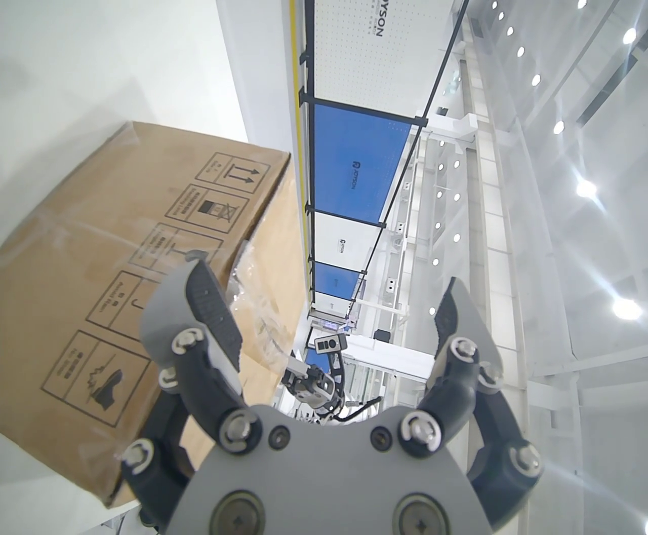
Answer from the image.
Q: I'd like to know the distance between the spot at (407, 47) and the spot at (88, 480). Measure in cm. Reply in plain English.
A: The straight-line distance between the spot at (407, 47) and the spot at (88, 480) is 245.0cm.
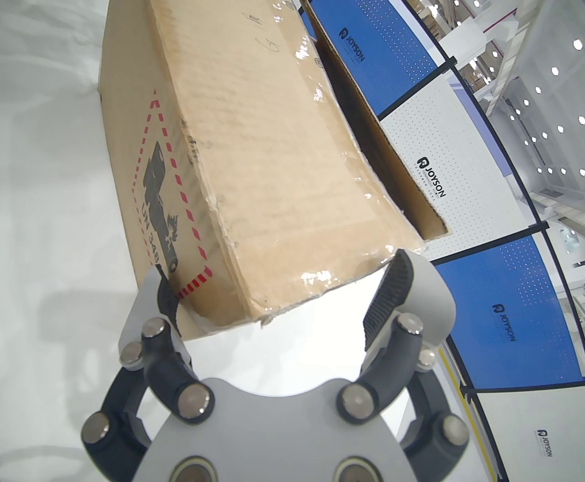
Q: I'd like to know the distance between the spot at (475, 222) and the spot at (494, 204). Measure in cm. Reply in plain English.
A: The straight-line distance between the spot at (475, 222) and the spot at (494, 204) is 20.4cm.
